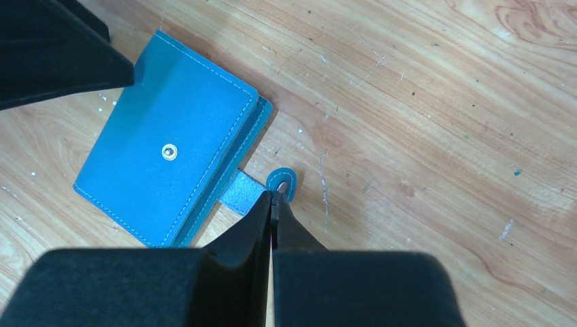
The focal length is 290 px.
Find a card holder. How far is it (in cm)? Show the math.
Position in the image: (191, 115)
Edge pixels: (118, 223), (217, 66)
Size in the image = sqrt((217 - 118)^2 + (223 - 66)^2) = 186 px
Physical size: about 10.3 cm
Distance from the camera = focal length * physical size / size in the image = 290 * 10.3 / 186 = 16.1 cm
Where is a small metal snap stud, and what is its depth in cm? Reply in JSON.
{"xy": [169, 149], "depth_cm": 15.7}
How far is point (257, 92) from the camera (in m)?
0.150
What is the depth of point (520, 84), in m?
0.142
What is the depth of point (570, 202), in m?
0.139
